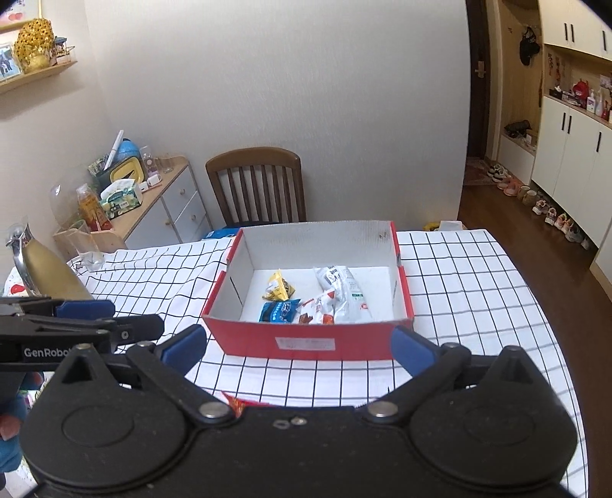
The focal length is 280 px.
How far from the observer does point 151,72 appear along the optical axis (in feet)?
2.95

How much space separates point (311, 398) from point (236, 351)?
138 mm

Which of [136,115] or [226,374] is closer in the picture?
[226,374]

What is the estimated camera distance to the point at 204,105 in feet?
3.35

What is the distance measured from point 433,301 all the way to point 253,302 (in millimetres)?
326

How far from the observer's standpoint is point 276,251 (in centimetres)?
54.5

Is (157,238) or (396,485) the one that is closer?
(396,485)

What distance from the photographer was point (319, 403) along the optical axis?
359 millimetres

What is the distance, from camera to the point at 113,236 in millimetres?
716

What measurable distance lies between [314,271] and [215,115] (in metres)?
0.89

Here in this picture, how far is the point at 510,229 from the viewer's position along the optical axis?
168.7cm

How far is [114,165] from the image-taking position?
92.1 cm

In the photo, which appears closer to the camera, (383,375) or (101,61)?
(383,375)

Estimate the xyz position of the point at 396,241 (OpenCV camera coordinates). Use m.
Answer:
(0.152, -0.031, 0.432)

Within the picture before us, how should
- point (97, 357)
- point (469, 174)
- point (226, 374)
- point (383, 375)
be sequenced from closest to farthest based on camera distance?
point (97, 357) < point (383, 375) < point (226, 374) < point (469, 174)

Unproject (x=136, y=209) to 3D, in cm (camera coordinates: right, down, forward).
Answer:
(-58.1, -18.3, 87.9)

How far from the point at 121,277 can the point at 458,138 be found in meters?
1.38

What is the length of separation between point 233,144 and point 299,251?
2.715 feet

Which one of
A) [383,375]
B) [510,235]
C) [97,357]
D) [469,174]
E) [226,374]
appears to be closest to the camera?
[97,357]

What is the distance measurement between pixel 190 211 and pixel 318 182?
0.59 meters

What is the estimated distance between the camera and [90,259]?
27.12 inches

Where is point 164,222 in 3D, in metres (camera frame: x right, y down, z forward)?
(-0.512, -0.145, 0.982)

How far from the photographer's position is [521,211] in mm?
1823
